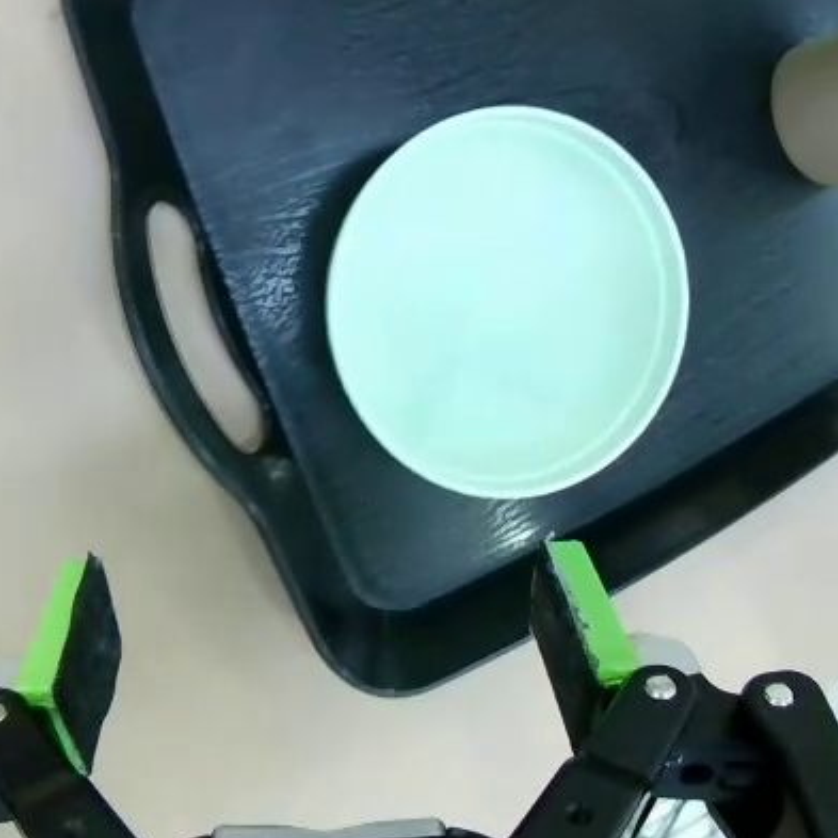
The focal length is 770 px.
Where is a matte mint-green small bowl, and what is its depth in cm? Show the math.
Pixel: (510, 276)
Edges: (507, 107), (507, 495)
Size in pixels = 495 - 107 = 388 px
True size ≈ 11.3 cm
Depth = focal length · true size / size in pixels = 770 · 11.3 / 388 = 22.4 cm
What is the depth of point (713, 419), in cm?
30.3
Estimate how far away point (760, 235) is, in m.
0.303
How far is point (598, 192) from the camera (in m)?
0.225
